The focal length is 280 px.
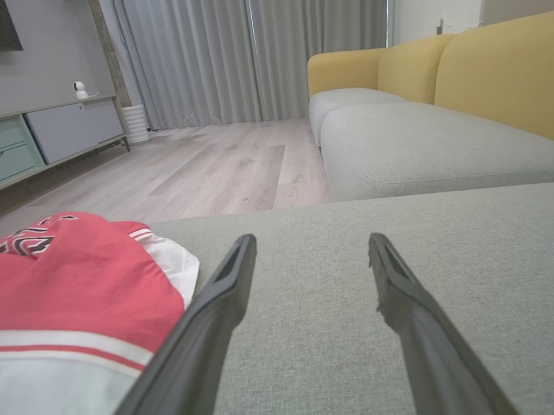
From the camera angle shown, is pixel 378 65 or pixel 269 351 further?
pixel 378 65

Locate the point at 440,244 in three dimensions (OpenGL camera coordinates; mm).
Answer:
(165, -37, -267)

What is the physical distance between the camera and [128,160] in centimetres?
244.2

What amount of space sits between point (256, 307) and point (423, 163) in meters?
0.517

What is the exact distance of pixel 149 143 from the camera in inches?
120.01

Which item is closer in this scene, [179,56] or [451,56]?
[451,56]

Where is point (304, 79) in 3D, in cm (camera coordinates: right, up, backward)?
(33.2, 150.8, -338.0)

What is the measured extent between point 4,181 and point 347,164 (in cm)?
187.7

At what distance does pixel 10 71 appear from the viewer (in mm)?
2047

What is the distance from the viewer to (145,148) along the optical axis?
285.4cm

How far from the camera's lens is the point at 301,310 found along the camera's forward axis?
0.223 metres

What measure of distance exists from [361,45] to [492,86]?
2642mm

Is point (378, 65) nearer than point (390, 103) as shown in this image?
No

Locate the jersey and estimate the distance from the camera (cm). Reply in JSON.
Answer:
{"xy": [57, 289], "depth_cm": 20.4}

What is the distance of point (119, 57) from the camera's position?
3308 mm

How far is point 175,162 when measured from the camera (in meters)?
2.221

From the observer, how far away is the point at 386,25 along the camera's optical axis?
304.4 centimetres

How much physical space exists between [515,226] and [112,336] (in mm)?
376
